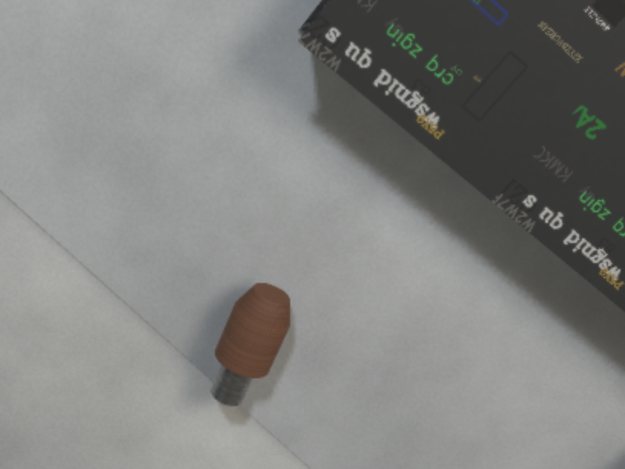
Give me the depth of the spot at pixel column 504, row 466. Somewhere near 25.3 centimetres.
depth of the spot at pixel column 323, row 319 Around 23.4 centimetres.
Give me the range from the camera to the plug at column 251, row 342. The plug at column 251, row 342 sits about 21.8 centimetres away.
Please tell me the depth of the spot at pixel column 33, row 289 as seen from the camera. I'd say 23.2 centimetres.
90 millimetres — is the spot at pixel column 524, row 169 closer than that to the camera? No.
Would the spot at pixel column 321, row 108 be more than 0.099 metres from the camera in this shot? Yes.
